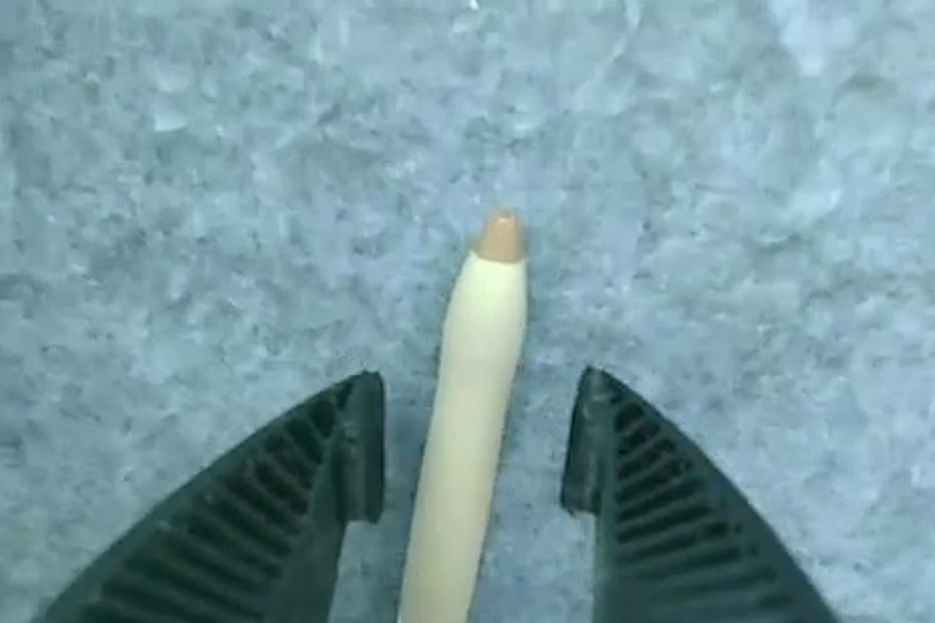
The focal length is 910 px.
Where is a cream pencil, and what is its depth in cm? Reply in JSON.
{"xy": [466, 392], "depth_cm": 12.6}
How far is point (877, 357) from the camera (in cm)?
13.0
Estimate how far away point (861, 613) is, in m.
0.14
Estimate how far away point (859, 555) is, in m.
0.14
